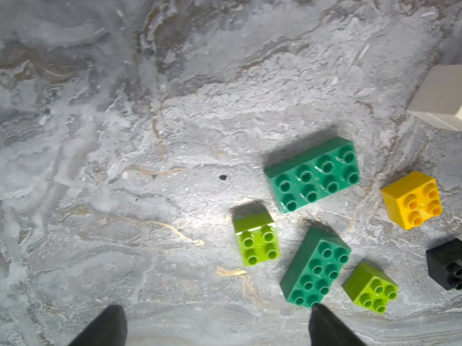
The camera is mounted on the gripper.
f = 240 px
Does hugging the left side of the frame give more or less clearance from the lime brick at x=371, y=289 than hugging the right side? Answer: More
Counting pixel rows from the top of the image, which of the dark-green rectangular plastic brick at x=321, y=172 or the lime brick at x=371, y=289 has the lower row index? Answer: The dark-green rectangular plastic brick
Reading the photo as a north-up map, which of the dark-green rectangular plastic brick at x=321, y=172 or the lime brick at x=371, y=289 would you reach first when walking in from its northern edge? Answer: The dark-green rectangular plastic brick
